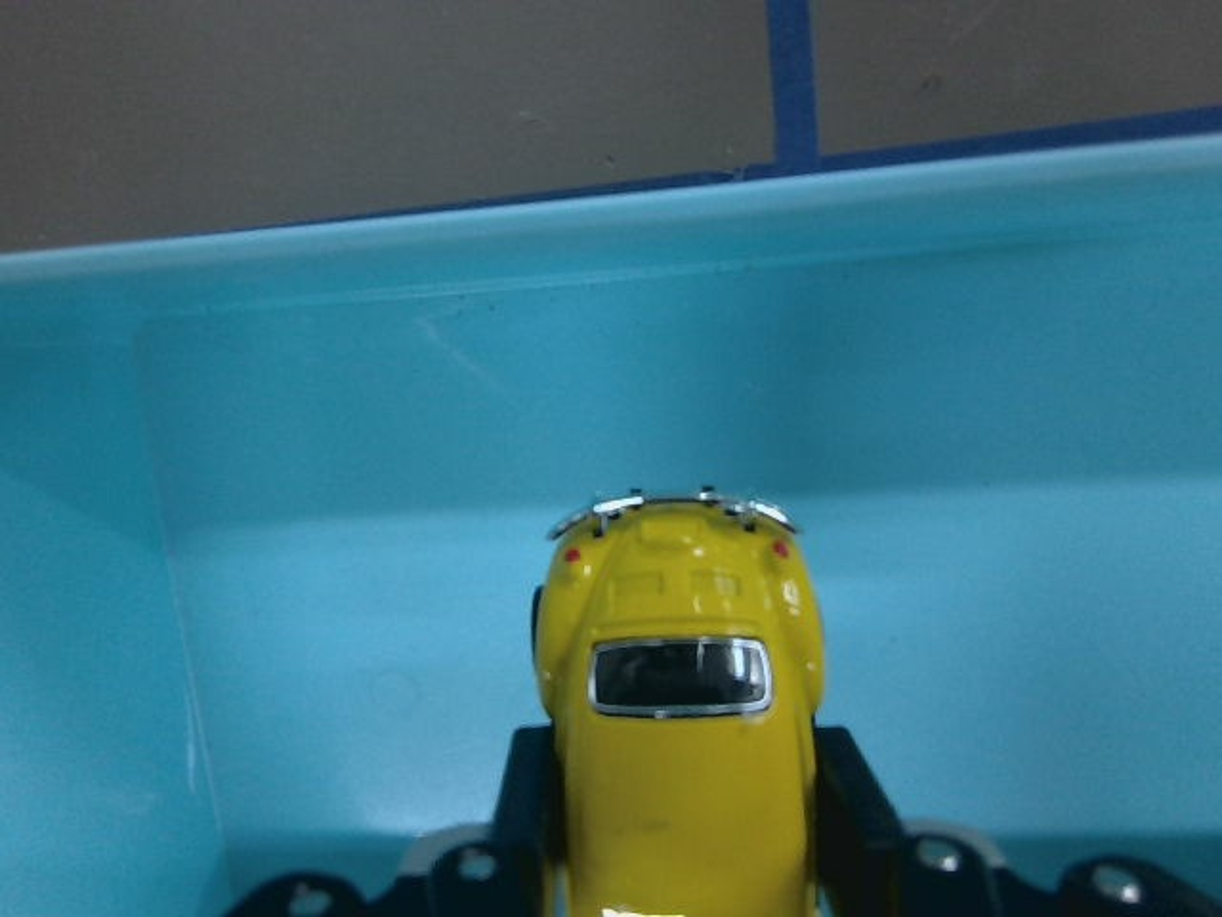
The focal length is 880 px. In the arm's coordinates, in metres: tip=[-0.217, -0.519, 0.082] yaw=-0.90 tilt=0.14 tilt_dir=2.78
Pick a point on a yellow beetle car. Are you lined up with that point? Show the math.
Yellow beetle car: at (678, 725)
Going straight down, the gripper lands at: (682, 784)
Offset right in the picture: about 0.001 m
Offset up in the picture: about 0.024 m
Picture right, in the arm's axes = (cos(yaw), sin(yaw)) = (cos(-0.90), sin(-0.90)) = (0.622, -0.783)
Picture up, in the arm's axes = (-sin(yaw), cos(yaw)) = (0.783, 0.622)
Move = offset right * picture right + offset up * picture up = 0.001 * (0.622, -0.783) + 0.024 * (0.783, 0.622) = (0.019, 0.014) m
Goal = tip + move = (-0.217, -0.519) + (0.019, 0.014) = (-0.198, -0.505) m
Distance to move = sqrt(0.019^2 + 0.014^2) = 0.024 m
Lined up (within 0.02 m)? 0.024 >= 0.02, so no
